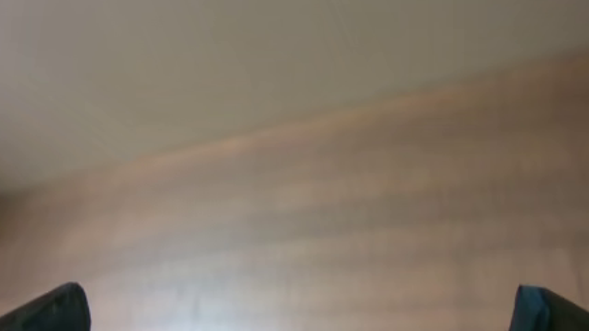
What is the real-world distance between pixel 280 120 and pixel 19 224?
0.60 meters

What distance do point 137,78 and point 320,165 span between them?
1.084ft

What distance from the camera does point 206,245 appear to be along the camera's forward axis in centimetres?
66.1

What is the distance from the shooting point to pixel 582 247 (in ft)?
1.42

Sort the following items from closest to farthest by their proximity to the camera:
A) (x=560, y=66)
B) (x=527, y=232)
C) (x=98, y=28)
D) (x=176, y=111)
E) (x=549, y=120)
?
(x=527, y=232) < (x=549, y=120) < (x=560, y=66) < (x=98, y=28) < (x=176, y=111)

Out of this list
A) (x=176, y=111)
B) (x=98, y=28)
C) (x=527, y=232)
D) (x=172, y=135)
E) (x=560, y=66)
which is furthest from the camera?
(x=172, y=135)

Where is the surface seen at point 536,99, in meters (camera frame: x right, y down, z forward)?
(0.315, -0.086, 0.566)

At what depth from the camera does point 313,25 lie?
23.85 inches

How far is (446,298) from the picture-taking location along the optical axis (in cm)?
46.2

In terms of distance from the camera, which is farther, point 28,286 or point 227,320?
point 28,286

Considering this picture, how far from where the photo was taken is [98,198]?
86.5cm

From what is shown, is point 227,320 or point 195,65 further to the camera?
point 195,65

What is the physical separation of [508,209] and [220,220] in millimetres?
400

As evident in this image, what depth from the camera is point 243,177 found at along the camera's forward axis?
28.31 inches

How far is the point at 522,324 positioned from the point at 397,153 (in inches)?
20.75

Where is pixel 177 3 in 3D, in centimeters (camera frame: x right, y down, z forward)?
(-16.0, -22.3, 60.5)

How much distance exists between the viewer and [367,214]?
0.57 metres

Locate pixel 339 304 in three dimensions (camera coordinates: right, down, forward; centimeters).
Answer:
(5.2, 15.7, 51.1)

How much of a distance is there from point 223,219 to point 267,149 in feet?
0.45

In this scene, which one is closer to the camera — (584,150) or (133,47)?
(584,150)

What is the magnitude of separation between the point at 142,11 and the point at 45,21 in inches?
6.16

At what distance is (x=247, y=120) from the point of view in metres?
0.77

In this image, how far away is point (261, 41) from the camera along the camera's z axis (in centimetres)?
63.7
